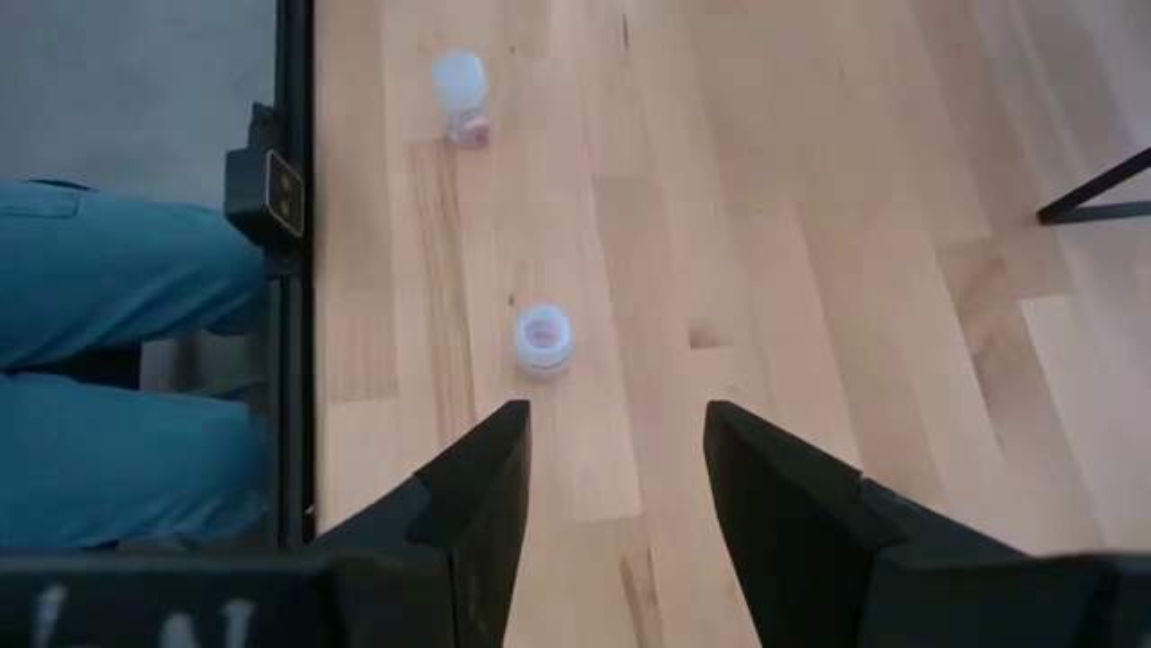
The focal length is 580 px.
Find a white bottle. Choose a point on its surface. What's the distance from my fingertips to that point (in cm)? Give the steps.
Where the fingertips would meet: at (627, 423), depth: about 10.9 cm
White bottle: at (461, 80), depth: about 35.9 cm
Forward = object depth - fingertip depth = 35.9 - 10.9 = 25.0 cm
Right of the fingertips: about -7.9 cm
Down from the fingertips: about -17.0 cm
Distance = sqrt(forward^2 + right^2 + down^2) = sqrt(25.0^2 + (-7.9)^2 + (-17.0)^2) = 31.2 cm
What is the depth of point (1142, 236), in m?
0.421
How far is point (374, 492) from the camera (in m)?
0.343
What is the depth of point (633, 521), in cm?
34.6
